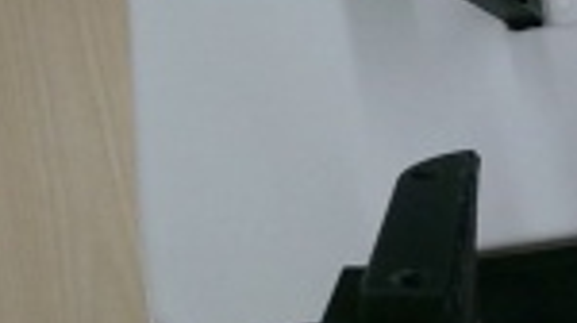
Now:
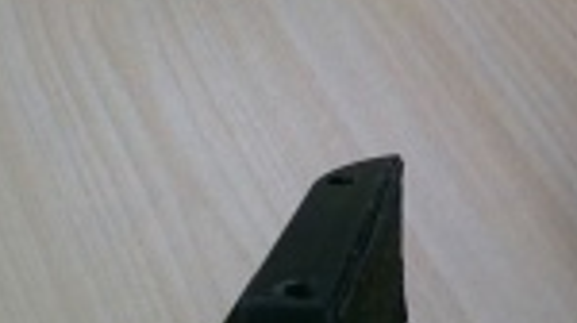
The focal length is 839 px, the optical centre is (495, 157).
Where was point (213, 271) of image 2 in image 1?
out of view
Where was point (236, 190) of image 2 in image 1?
out of view
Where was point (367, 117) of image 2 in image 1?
out of view
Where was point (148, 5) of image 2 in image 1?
out of view
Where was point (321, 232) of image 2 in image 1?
on the gripper
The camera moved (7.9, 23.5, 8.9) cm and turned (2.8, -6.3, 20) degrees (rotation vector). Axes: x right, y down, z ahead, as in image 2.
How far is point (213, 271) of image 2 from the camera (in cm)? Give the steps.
Same point in image 1: out of view, so can't triangulate
Estimated depth ≈ 18.1 cm
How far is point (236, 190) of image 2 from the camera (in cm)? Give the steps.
Same point in image 1: out of view, so can't triangulate
Estimated depth ≈ 18.3 cm
